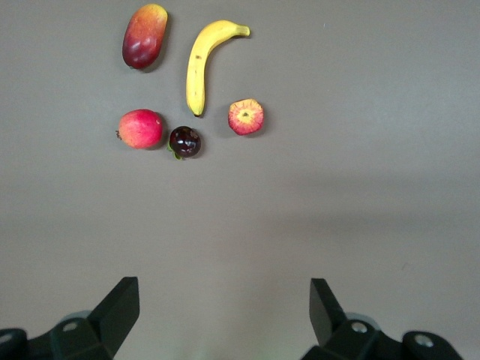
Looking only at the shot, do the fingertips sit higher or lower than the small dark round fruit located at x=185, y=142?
lower
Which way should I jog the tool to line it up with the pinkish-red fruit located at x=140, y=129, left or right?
left
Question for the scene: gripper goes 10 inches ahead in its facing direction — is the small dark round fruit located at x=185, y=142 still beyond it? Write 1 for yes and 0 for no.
1
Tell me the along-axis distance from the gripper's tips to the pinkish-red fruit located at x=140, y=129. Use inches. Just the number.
14.8
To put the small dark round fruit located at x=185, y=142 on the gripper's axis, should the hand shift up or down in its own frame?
up
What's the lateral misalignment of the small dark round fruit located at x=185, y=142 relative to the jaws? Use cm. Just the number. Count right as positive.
-9.6
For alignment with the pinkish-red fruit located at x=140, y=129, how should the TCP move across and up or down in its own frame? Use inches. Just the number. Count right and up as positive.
-6.9, 5.0
